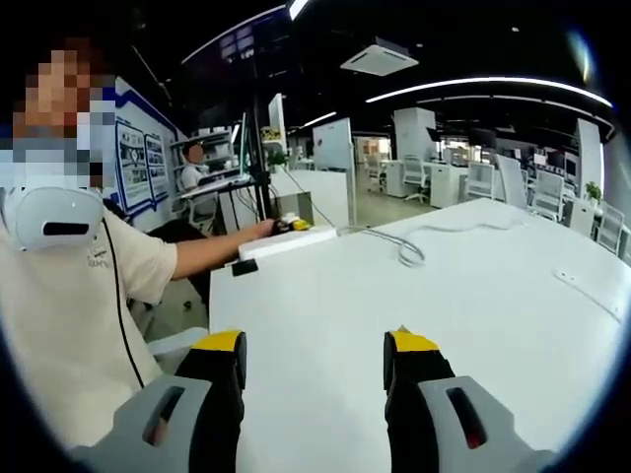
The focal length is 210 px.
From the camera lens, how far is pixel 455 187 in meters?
2.91

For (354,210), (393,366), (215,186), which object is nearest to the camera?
(393,366)

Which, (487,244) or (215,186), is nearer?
(487,244)

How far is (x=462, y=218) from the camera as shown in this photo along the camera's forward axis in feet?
1.74

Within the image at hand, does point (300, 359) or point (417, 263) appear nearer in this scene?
point (300, 359)

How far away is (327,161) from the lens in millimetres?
2604

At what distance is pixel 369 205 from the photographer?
12.194 ft

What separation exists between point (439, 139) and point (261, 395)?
5.13m

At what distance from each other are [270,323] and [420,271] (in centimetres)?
25.1

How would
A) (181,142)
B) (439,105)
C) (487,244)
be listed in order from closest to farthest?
(487,244)
(181,142)
(439,105)

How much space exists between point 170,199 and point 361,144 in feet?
16.26

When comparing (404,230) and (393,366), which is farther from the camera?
(404,230)

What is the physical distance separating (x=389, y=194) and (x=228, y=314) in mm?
4534

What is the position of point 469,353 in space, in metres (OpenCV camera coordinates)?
(0.167, 0.123, 0.152)

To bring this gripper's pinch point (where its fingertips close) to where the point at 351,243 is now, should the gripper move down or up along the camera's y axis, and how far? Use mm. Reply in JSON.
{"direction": "up", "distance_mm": 46}

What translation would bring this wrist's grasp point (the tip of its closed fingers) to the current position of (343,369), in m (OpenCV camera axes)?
(0.017, 0.071, 0.047)

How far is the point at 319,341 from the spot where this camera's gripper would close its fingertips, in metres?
0.10

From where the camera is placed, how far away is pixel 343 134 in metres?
2.13

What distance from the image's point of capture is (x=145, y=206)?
2.12 meters

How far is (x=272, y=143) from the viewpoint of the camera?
2945mm

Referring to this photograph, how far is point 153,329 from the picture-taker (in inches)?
42.85

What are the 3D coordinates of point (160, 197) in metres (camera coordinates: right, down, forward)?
(-2.622, -0.717, 2.766)

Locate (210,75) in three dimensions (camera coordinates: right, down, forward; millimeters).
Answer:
(-456, -719, 607)

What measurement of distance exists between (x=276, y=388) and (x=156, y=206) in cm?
349.7

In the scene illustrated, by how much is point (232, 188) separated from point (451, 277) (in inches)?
28.19

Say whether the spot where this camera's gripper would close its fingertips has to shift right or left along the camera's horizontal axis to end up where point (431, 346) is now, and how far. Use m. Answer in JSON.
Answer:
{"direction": "right", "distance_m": 0.046}

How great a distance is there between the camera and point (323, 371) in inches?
6.82
